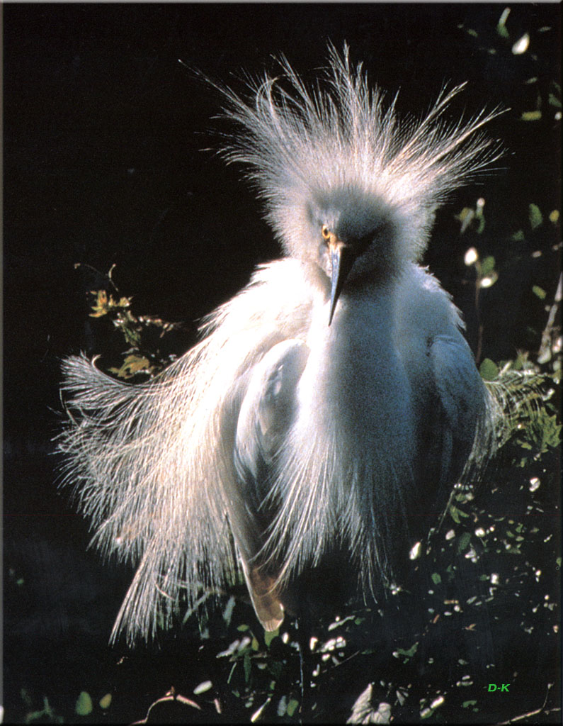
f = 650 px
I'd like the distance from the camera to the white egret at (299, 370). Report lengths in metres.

~0.527 metres

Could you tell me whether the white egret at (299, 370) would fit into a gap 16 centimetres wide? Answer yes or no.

No

